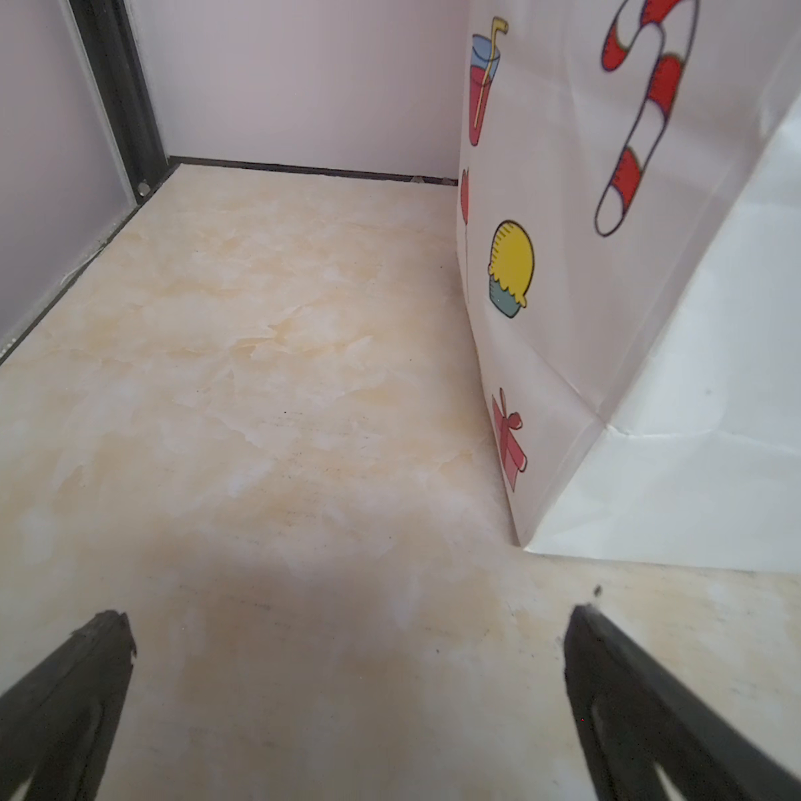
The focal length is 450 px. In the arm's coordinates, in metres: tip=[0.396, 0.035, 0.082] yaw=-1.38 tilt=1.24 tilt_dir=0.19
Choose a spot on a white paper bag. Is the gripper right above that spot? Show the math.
White paper bag: at (719, 179)
Spot straight below the gripper: (339, 713)
Offset right in the image ≈ 0.070 m
Offset up in the image ≈ 0.051 m
Image right, in the arm's axes = (cos(yaw), sin(yaw)) = (cos(-1.38), sin(-1.38)) = (0.190, -0.982)
Image up, in the arm's axes = (-sin(yaw), cos(yaw)) = (0.982, 0.190)
Move = offset right × image right + offset up × image up = 0.070 × (0.190, -0.982) + 0.051 × (0.982, 0.190) = (0.063, -0.059) m
Target = tip + move = (0.396, 0.035) + (0.063, -0.059) = (0.459, -0.024) m
Length of the move = √(0.063² + (-0.059)²) = 0.086 m
Lined up (within 0.02 m)? 0.086 ≥ 0.02, so no
